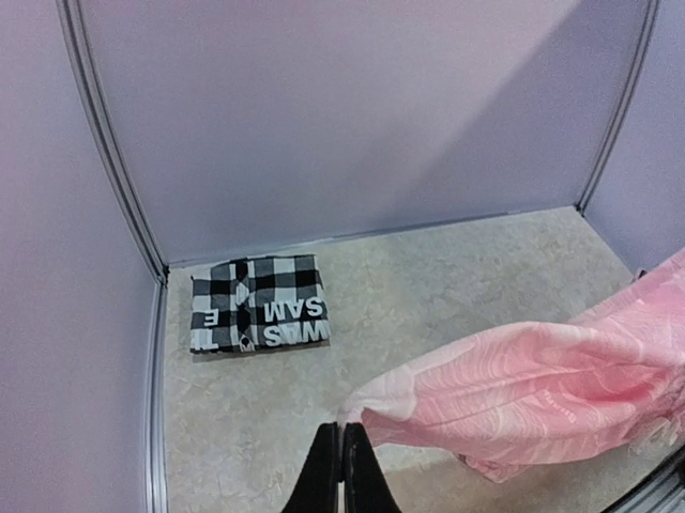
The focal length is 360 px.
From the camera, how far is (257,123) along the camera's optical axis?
60.4cm

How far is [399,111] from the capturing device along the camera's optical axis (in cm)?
65.1

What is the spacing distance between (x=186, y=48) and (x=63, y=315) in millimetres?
432

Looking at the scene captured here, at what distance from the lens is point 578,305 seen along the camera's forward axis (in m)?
0.679

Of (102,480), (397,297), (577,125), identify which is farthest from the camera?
(577,125)

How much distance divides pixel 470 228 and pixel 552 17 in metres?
0.531

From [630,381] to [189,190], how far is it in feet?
2.334

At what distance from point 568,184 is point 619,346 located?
93.8 centimetres

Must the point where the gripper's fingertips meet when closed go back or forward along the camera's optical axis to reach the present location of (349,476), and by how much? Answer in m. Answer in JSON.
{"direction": "back", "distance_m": 0.026}

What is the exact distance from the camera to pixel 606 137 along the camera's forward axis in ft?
2.637

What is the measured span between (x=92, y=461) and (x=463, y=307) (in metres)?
0.679

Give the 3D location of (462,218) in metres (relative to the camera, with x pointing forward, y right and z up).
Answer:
(0.881, 0.309, 0.082)

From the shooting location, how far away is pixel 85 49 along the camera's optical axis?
0.411m

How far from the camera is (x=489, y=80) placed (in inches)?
25.07

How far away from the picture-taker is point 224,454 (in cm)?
47.8

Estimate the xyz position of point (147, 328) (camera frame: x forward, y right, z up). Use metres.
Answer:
(0.652, -0.387, -0.156)

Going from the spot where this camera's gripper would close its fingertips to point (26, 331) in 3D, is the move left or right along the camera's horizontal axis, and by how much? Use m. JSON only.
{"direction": "left", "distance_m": 0.337}

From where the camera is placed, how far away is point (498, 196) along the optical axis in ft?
2.840

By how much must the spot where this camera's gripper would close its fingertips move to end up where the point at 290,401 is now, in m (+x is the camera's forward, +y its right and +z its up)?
(0.455, -0.079, -0.188)

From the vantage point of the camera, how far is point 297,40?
0.517 m

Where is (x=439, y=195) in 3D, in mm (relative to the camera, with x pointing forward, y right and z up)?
(820, 231, 131)

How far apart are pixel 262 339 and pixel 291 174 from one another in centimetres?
31.7

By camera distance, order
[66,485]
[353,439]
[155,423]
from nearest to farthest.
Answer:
1. [353,439]
2. [66,485]
3. [155,423]

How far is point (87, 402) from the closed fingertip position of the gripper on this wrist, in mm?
461

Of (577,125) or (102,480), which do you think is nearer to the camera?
(102,480)

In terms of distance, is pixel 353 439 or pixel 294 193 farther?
pixel 294 193

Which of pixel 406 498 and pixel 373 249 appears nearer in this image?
pixel 406 498
